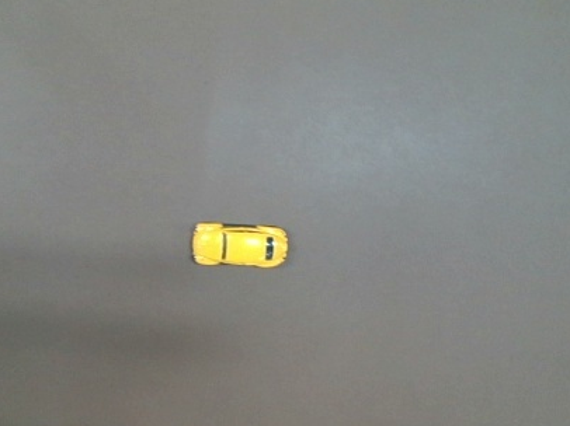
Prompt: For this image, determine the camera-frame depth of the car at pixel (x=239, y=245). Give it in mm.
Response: Roughly 586 millimetres.

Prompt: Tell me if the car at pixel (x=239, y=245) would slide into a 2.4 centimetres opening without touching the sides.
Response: no

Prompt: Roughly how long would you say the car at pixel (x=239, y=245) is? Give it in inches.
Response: Roughly 4.2 inches at its longest.

